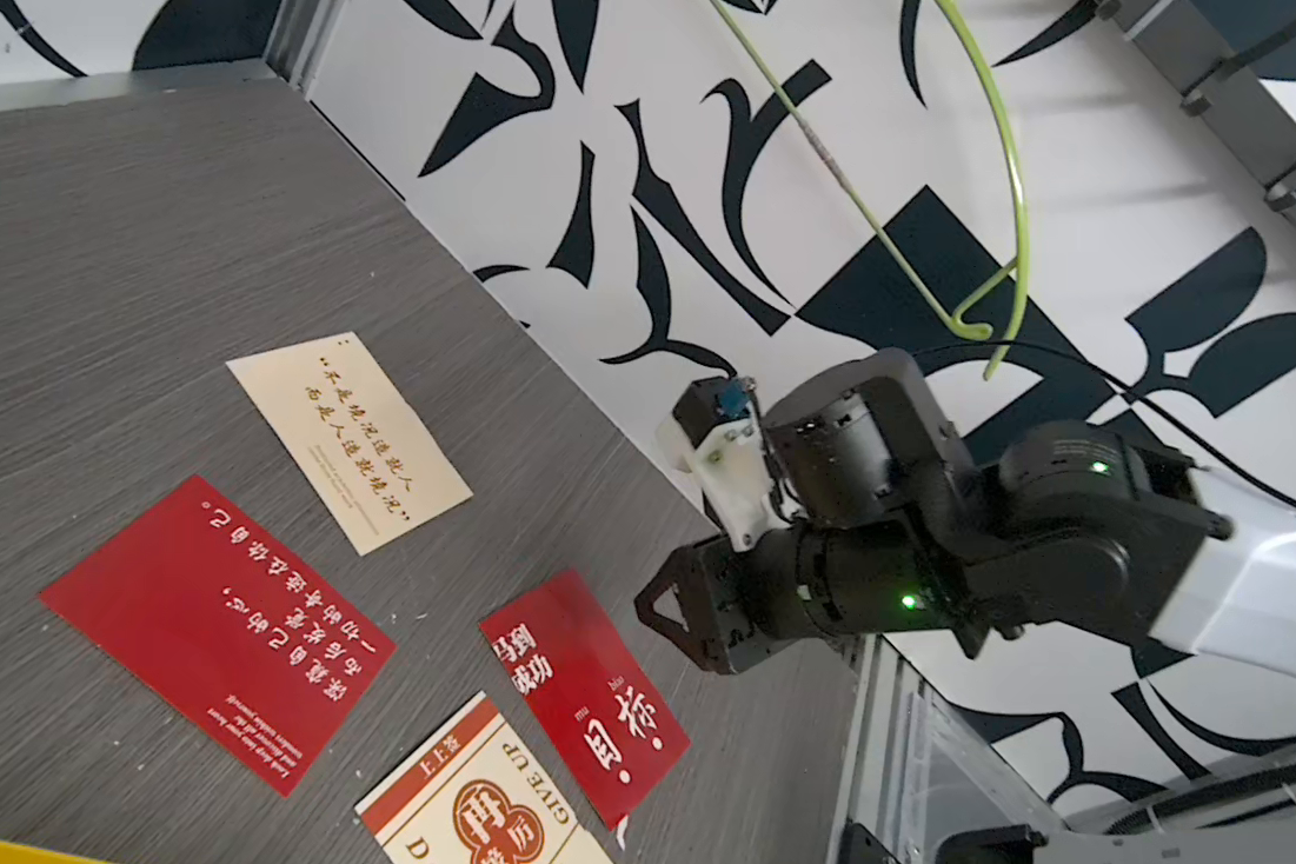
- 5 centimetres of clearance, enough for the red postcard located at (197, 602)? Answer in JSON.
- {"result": false}
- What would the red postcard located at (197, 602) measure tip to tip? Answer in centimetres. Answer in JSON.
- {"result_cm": 14.2}
